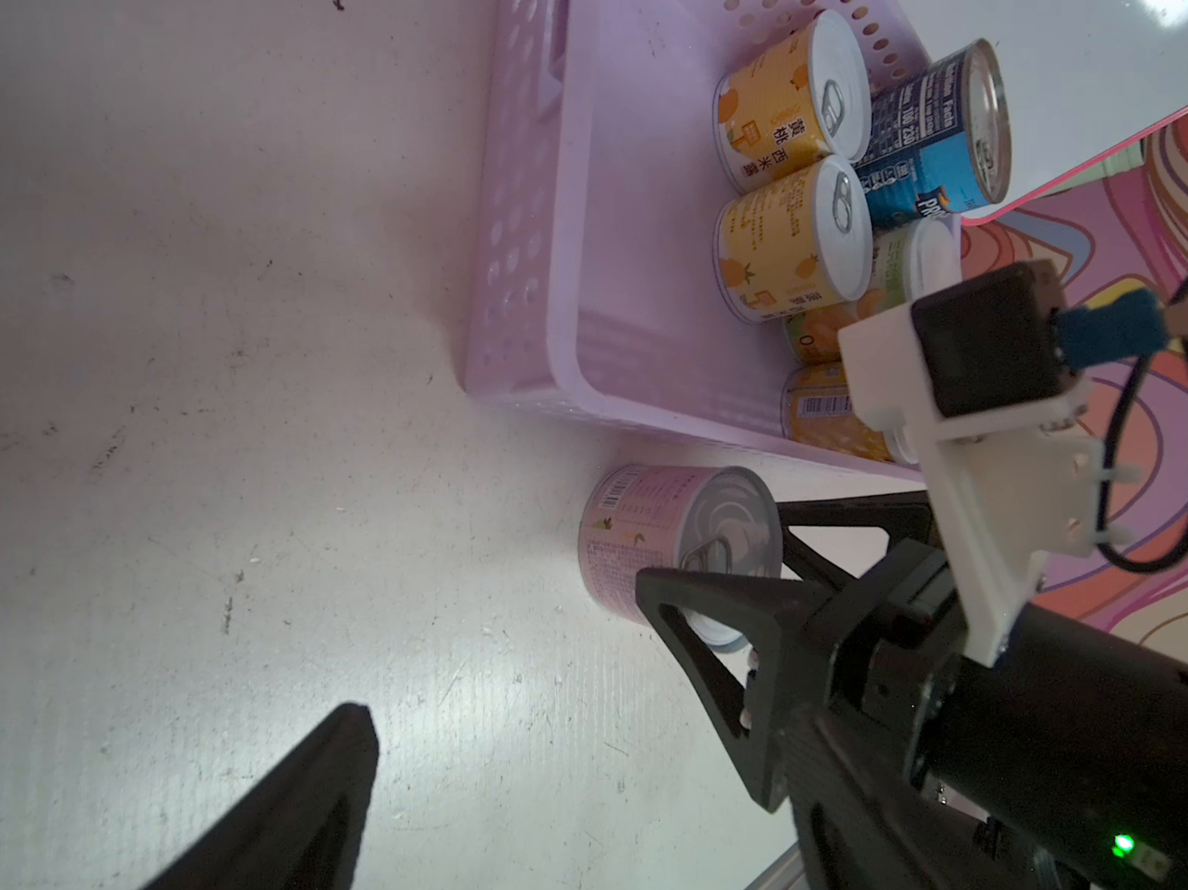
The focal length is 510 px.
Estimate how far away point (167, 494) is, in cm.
14.8
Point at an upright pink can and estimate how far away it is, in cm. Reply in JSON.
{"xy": [642, 535], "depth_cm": 21.5}
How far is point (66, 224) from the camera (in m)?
0.136
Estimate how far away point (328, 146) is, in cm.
17.8
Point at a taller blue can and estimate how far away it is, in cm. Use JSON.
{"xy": [926, 142], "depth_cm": 29.2}
